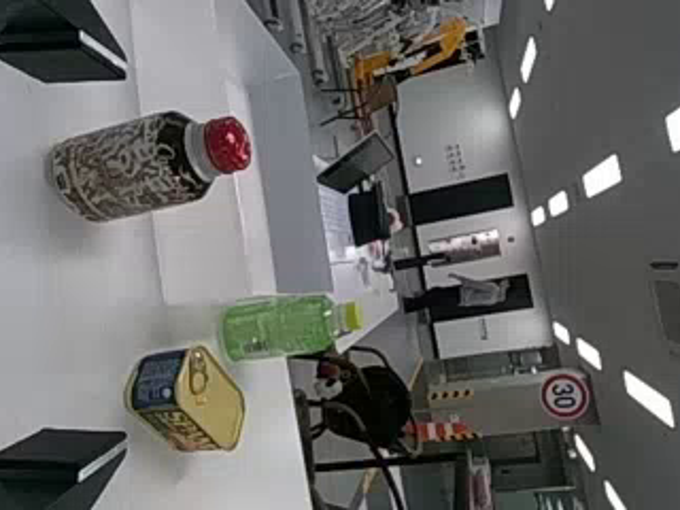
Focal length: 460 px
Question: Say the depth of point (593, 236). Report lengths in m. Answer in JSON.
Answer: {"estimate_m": 5.369}

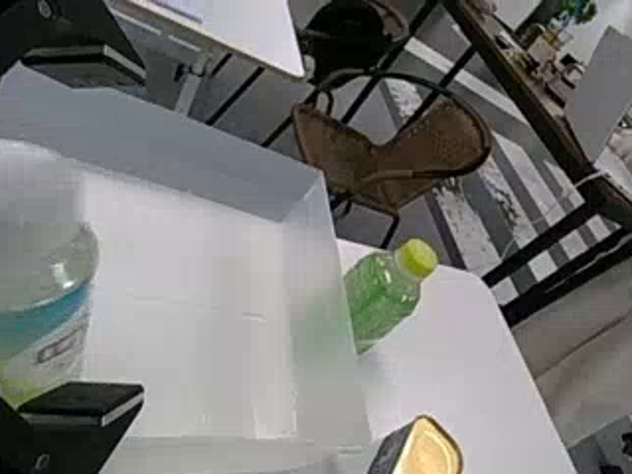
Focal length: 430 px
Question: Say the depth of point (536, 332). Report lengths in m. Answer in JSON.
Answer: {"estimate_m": 1.267}

